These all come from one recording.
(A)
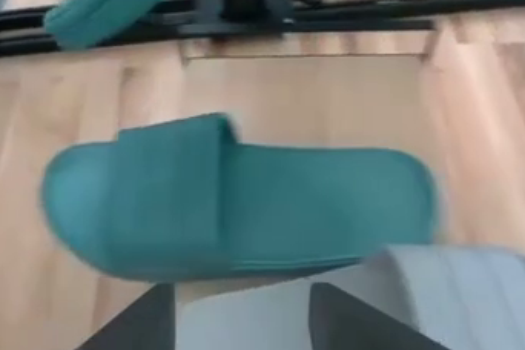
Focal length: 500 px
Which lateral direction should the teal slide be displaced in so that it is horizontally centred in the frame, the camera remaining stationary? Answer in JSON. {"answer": "right"}
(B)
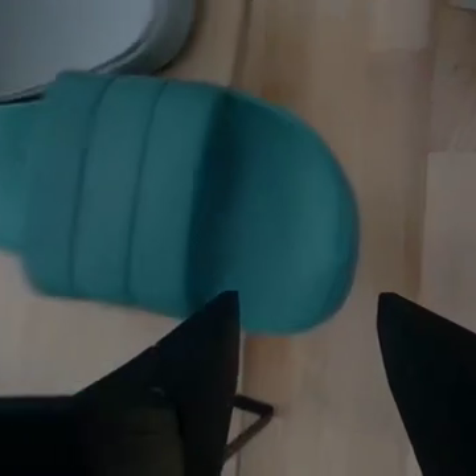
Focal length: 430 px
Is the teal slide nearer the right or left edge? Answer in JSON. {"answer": "left"}
